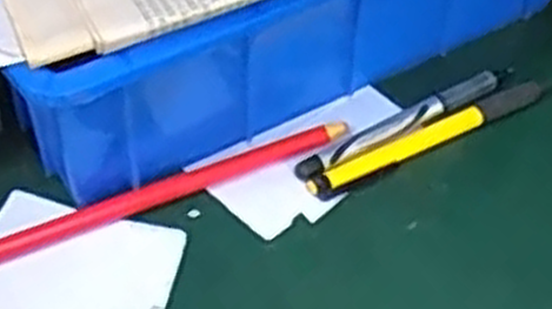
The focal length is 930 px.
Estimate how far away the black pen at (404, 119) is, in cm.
42.6
